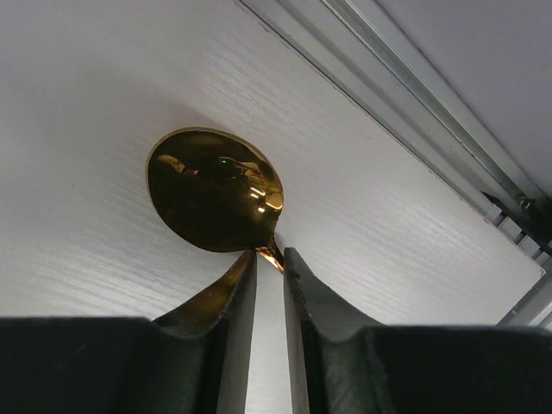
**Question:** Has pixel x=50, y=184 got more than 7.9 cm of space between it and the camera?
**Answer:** Yes

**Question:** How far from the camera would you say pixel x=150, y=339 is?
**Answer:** Depth: 3.4 cm.

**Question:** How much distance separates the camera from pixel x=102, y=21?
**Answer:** Its depth is about 10.1 cm.

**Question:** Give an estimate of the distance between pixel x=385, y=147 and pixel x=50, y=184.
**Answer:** Roughly 13.2 cm in a straight line.

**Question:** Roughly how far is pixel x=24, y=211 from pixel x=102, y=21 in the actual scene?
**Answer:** That's roughly 6.9 cm.

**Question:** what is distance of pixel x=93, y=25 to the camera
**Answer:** 10.1 cm from the camera.

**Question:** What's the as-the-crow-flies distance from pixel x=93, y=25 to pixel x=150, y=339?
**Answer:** It comes to 10.6 cm.

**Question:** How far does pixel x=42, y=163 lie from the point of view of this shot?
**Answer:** The camera is 11.2 cm from pixel x=42, y=163.

